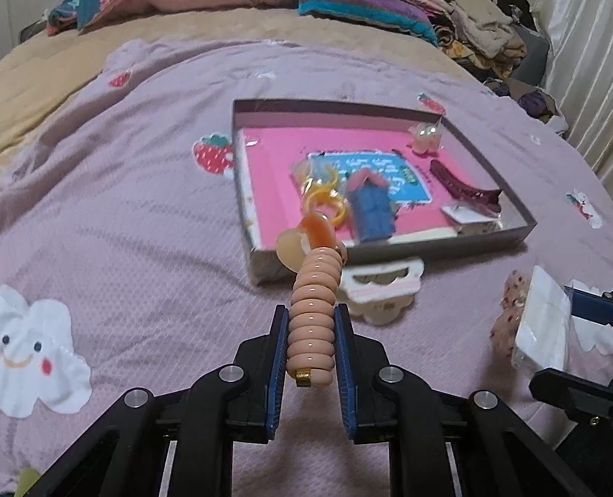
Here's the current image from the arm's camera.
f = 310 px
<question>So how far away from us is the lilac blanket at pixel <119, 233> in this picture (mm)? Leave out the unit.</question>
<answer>225</answer>
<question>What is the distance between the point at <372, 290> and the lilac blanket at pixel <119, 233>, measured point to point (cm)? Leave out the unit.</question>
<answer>20.7</answer>
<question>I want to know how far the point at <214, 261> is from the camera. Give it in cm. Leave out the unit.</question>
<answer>22.7</answer>
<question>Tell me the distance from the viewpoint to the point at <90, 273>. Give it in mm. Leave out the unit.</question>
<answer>199</answer>
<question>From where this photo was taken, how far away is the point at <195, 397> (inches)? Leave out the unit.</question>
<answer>2.7</answer>
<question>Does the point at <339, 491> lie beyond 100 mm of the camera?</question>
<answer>Yes.</answer>
